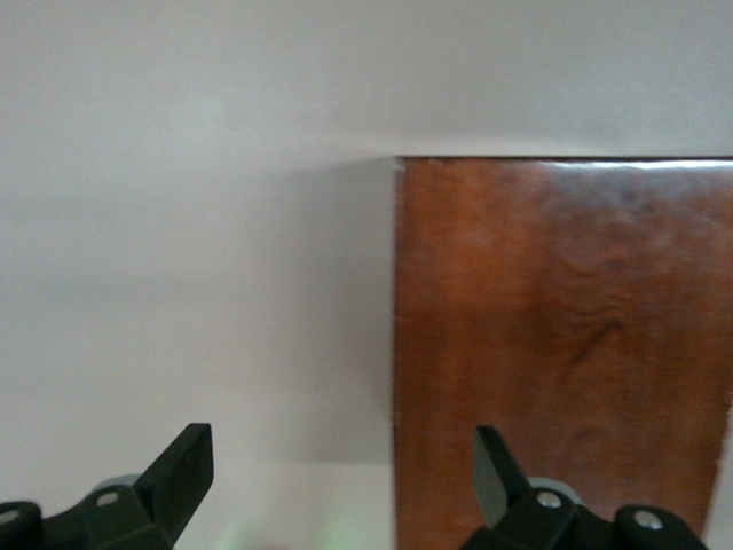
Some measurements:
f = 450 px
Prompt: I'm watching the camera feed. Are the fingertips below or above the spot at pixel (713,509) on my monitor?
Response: In the image, the fingertips are above the spot at pixel (713,509).

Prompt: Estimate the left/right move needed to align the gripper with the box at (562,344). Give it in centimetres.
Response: From here, 15.1 centimeters to the right.

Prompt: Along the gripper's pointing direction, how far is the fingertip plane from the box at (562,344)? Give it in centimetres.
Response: About 16.1 centimeters, forward only.

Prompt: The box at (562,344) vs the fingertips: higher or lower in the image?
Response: In the image, the box at (562,344) appears higher than the fingertips.

